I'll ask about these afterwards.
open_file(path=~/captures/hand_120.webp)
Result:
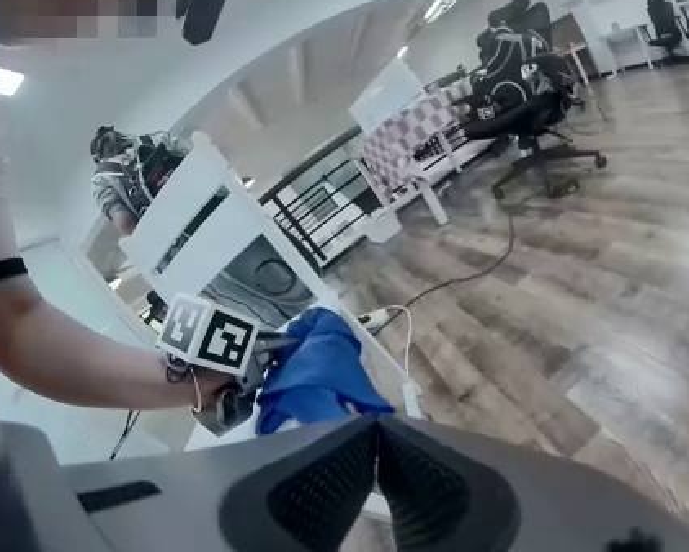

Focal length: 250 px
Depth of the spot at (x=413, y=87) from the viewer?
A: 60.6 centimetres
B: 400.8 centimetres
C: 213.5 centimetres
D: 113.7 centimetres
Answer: D
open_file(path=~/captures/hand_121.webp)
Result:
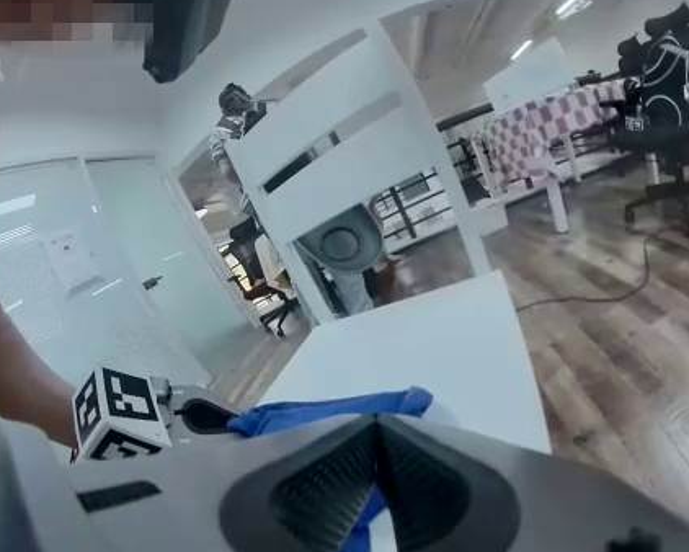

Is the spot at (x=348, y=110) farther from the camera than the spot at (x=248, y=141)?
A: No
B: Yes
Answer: A
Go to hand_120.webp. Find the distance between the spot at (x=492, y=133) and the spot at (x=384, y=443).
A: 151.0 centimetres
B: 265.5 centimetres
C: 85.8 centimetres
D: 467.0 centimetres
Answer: A
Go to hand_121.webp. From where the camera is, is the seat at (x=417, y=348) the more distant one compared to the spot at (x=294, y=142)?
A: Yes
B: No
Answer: B
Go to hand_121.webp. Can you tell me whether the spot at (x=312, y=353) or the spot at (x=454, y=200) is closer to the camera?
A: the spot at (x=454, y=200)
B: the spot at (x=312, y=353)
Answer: A
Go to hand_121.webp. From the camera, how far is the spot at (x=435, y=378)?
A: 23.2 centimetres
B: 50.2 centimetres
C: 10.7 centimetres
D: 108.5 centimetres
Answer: A
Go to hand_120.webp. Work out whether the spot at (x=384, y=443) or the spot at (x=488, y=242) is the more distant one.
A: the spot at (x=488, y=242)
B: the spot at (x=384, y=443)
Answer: A
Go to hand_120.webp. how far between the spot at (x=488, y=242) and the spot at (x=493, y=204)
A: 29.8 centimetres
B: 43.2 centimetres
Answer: B
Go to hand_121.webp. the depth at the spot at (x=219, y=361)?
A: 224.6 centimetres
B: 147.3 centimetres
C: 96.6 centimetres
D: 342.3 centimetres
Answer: A
